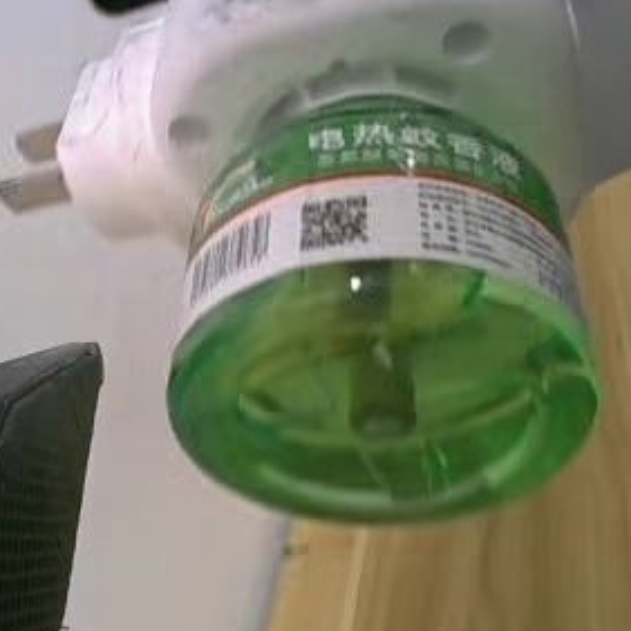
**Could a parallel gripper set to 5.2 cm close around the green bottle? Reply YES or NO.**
YES

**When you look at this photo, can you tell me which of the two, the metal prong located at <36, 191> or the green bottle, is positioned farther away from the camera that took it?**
metal prong

